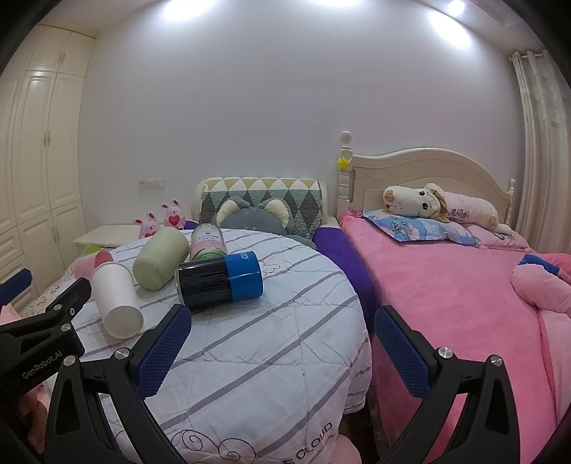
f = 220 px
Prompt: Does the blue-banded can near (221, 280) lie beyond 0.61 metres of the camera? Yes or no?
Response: No.

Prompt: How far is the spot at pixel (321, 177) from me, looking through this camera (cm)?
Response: 124.9 centimetres.

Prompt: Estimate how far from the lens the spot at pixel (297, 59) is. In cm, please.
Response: 97.0 centimetres.

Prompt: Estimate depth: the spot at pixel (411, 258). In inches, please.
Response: 29.6 inches.

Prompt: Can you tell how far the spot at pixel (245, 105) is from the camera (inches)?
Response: 43.5 inches.

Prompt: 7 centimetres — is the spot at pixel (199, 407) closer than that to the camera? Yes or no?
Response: No.

